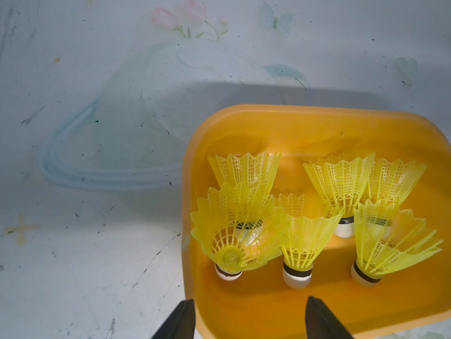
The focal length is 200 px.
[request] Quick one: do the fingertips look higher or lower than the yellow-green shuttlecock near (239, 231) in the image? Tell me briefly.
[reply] The fingertips are lower in the image.
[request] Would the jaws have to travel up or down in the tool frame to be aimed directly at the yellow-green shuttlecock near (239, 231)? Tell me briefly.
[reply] Move down.
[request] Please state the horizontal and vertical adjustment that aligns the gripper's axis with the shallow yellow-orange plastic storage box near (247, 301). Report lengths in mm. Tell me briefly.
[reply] Move 2mm left and 86mm down.
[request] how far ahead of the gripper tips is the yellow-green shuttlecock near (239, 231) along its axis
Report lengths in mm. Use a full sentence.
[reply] The remaining forward travel before the fingers are even with the yellow-green shuttlecock near (239, 231) is 73mm.
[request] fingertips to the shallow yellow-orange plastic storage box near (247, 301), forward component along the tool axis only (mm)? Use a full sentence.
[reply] Along the tool axis, the shallow yellow-orange plastic storage box near (247, 301) sits beyond the tool tip by 62mm.
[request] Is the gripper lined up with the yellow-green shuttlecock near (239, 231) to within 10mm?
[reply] No.
